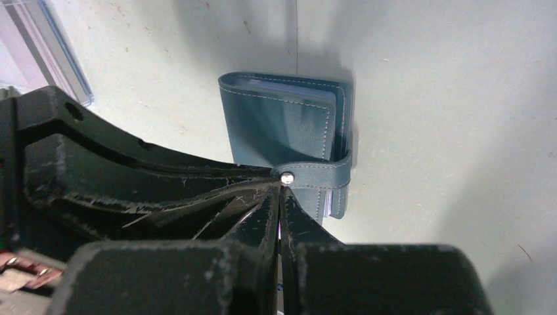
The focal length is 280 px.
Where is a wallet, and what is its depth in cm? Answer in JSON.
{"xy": [287, 111], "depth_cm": 15.5}
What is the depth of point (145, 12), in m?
0.179
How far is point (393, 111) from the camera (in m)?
0.146
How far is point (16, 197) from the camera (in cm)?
7.1
